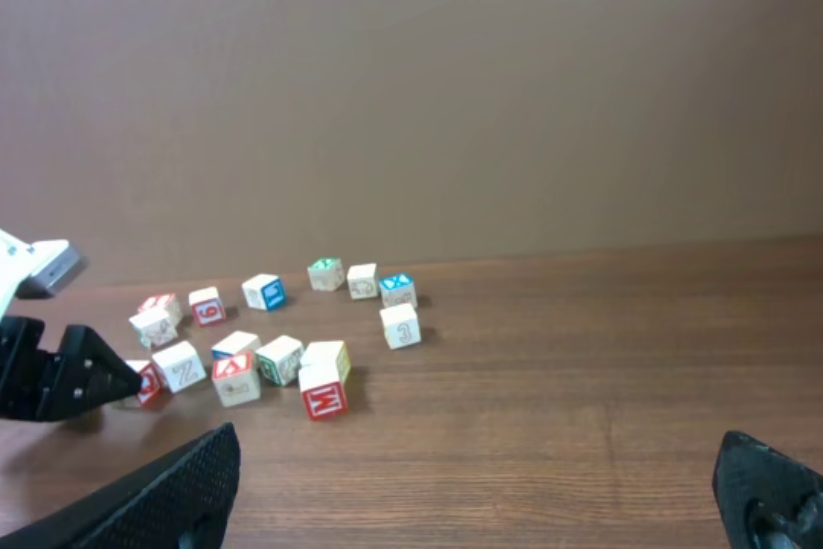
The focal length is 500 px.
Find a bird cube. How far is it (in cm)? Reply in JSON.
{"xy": [401, 328], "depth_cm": 46.0}
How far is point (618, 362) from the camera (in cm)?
41.4
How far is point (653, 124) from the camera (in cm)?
55.8
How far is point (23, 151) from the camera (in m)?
0.597
